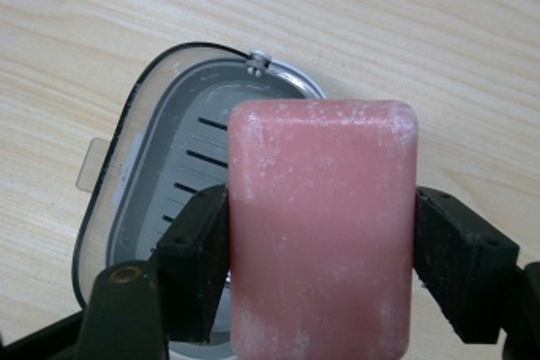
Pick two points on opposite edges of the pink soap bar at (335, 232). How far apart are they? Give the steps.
True size ≈ 4.4 cm
Edge pixels: (231, 232), (412, 232)
Size in pixels = 412 − 231 = 181 px
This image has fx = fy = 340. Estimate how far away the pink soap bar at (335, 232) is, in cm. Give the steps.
Distance from the camera = focal length × true size ÷ size in pixels = 340 × 4.4 ÷ 181 = 8.3 cm
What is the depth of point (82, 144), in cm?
19.1
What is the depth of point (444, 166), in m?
0.192
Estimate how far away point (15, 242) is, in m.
0.190
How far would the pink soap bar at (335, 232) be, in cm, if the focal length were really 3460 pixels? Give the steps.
Distance from the camera = focal length × true size ÷ size in pixels = 3460 × 4.4 ÷ 181 = 84.1 cm
